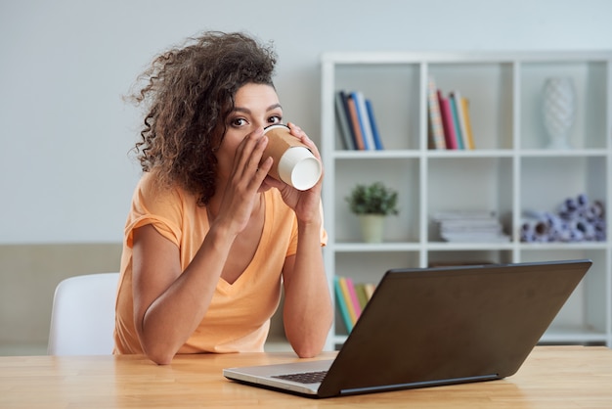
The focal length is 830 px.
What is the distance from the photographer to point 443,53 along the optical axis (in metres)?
3.55

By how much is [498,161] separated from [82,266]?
6.31 ft

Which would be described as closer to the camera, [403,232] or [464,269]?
[464,269]

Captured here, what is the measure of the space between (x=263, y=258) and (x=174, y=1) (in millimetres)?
2380

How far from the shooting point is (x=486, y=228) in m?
3.64

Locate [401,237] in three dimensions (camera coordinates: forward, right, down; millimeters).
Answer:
(3844, 440, 151)

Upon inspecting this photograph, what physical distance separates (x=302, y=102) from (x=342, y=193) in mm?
454

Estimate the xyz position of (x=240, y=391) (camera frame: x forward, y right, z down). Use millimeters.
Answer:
(1129, -89, 254)

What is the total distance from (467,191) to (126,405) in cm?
297

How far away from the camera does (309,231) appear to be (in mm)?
1599

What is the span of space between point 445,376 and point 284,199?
1.83ft

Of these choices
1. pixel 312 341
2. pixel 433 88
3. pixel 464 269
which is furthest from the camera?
pixel 433 88

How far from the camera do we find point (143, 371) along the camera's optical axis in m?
1.29

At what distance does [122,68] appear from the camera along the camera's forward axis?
3.76m

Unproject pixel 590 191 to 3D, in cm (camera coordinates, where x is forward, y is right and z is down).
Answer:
(380, 130, -6)

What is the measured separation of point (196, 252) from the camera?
5.33 ft

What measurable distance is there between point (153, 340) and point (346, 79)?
100 inches

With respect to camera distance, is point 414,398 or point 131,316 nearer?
point 414,398

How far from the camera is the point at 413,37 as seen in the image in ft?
12.5

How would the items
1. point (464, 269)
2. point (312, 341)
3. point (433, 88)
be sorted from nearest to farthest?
point (464, 269)
point (312, 341)
point (433, 88)

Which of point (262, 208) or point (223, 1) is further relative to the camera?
point (223, 1)

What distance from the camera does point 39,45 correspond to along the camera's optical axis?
375 centimetres

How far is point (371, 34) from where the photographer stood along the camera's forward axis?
381 cm
